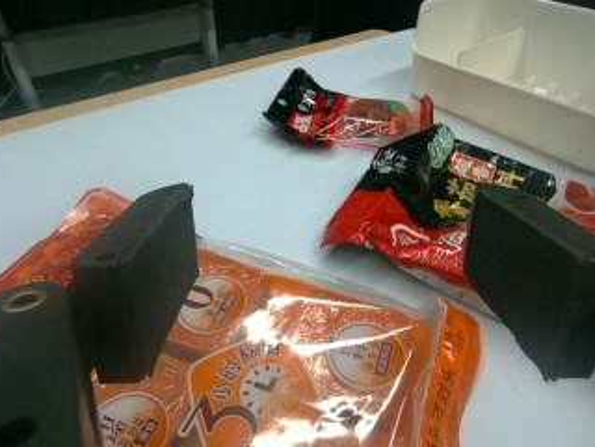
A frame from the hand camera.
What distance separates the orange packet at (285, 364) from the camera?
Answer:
7.0 inches
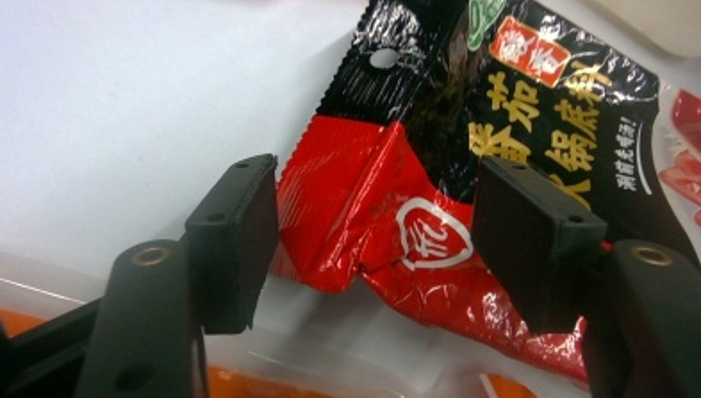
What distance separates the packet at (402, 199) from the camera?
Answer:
4.4 inches
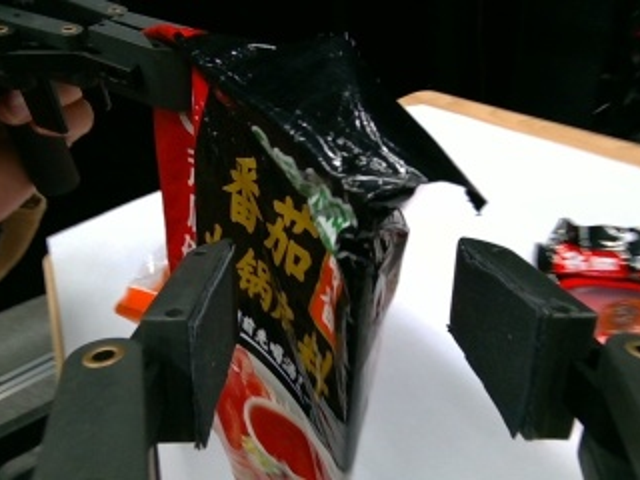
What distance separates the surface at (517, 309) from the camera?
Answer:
3.0 inches
